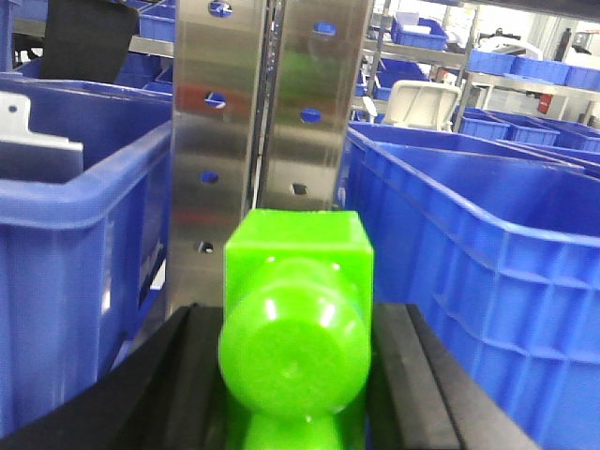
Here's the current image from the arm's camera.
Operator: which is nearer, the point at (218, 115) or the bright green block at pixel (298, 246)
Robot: bright green block at pixel (298, 246)
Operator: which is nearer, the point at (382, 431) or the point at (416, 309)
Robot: point at (382, 431)
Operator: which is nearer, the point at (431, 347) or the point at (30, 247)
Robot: point at (431, 347)
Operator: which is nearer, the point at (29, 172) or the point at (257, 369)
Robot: point at (257, 369)
